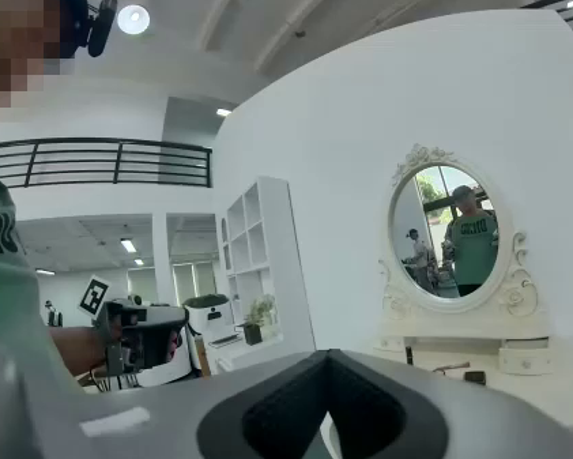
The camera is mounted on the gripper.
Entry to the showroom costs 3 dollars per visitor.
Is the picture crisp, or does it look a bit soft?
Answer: It looks a bit soft, with little fine detail, and one patch in the top left corner is pixelated.
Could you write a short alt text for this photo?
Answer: A wide view of a bright white room with a decorative dressing table, shelves and a railed upper level, seen from a gripper's camera.
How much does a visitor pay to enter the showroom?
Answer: A visitor pays 3 dollars.
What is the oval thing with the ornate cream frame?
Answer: It is a mirror.
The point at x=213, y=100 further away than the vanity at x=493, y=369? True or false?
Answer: True.
